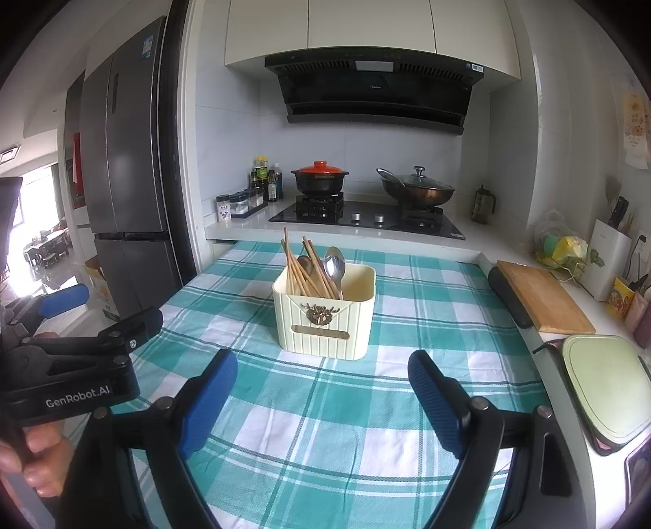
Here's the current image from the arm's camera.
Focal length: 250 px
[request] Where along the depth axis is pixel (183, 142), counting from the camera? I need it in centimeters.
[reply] 69.1 cm.
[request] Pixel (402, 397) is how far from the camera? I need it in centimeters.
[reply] 34.9 cm.
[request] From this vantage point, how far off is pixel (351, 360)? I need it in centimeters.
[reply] 42.3 cm.
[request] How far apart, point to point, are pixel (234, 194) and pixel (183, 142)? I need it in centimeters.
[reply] 36.0 cm.
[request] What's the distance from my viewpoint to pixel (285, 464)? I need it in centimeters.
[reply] 25.5 cm.
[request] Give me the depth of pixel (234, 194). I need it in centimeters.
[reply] 101.6 cm.
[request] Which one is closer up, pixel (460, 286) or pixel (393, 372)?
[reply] Pixel (393, 372).
